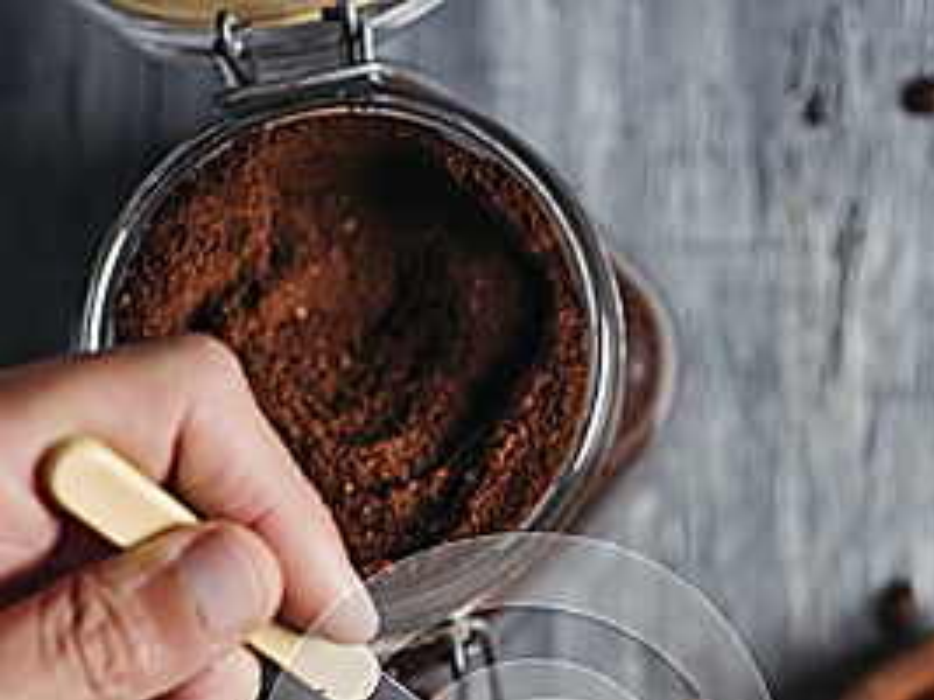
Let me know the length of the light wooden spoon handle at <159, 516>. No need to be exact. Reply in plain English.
Approximately 0.07m.
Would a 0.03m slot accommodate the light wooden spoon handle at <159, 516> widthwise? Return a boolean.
True
